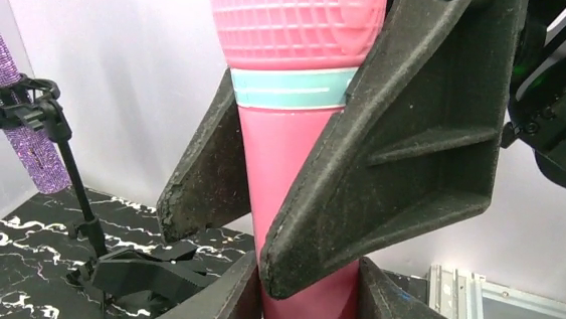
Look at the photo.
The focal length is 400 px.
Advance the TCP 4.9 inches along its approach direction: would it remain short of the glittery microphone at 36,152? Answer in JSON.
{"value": true}
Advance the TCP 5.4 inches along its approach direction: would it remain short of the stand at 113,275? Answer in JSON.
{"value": false}
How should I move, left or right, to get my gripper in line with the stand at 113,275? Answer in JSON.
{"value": "left"}
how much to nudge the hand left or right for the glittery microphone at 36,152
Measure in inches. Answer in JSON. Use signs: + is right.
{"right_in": -12.4}
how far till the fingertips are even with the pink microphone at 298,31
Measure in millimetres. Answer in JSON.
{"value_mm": 8}
